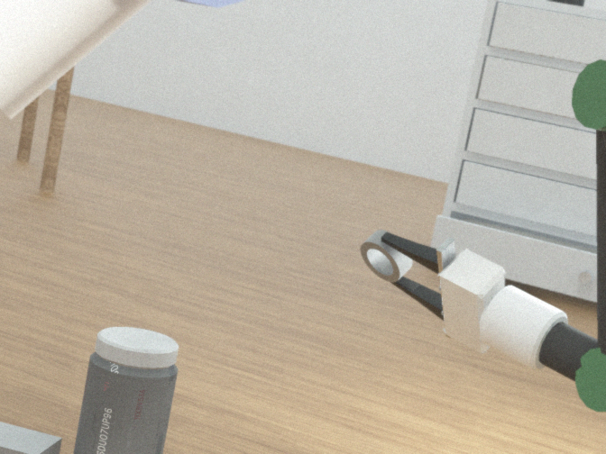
[request] Can you tell if the jar at <127, 393> is more than 0.5 m away from the camera? (yes/no)
[reply] Yes.
[request] please estimate depth for the spot at <540, 329>
Measure in m.
[reply] 1.01
[request] Need to know the nearer one: the spot at <559, 328> or the spot at <76, 373>.
[reply] spot at <559, 328>
[request] Can you tell me which is farther away, the spot at <143, 405> or the spot at <481, 351>?
[reply] spot at <481, 351>
[request] Please give distance of the jar at <127, 393> from the spot at <481, 351>. Measure in m.
[reply] 0.36
[request] The spot at <498, 385>: less than 3 m from camera? (yes/no)
[reply] Yes.
[request] Please give distance of the spot at <498, 385> from the spot at <559, 328>. Measure in m.
[reply] 0.51
